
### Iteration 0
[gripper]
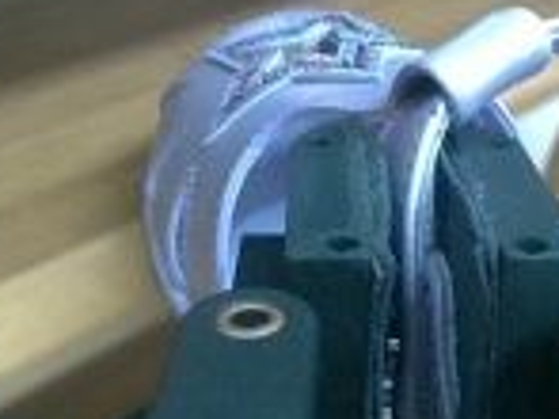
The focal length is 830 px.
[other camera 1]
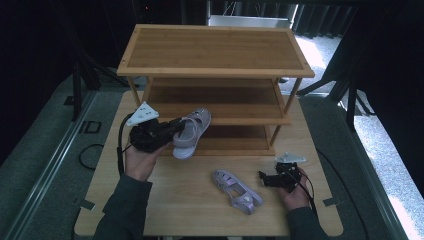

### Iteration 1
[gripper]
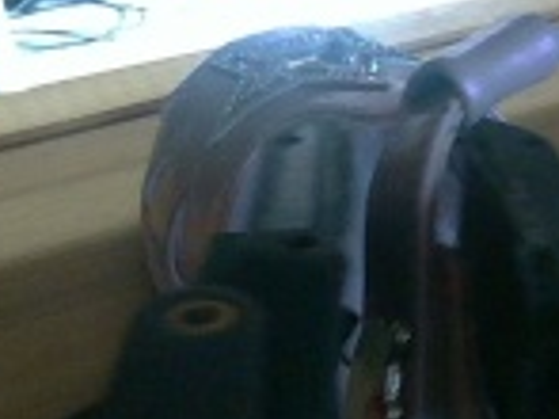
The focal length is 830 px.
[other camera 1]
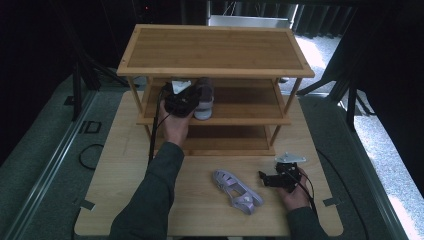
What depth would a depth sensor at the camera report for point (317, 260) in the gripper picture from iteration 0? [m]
Around 0.080 metres.
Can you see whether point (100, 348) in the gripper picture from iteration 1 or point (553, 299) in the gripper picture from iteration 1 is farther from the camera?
Point (100, 348) in the gripper picture from iteration 1 is the more distant one.
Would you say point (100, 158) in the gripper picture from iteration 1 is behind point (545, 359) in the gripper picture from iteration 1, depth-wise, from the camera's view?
Yes
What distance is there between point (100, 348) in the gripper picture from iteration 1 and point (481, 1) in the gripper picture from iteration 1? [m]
About 0.182 metres apart.
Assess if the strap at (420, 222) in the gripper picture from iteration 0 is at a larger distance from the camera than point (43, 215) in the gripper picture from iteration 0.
No
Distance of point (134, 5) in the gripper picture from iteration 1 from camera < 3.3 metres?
Yes
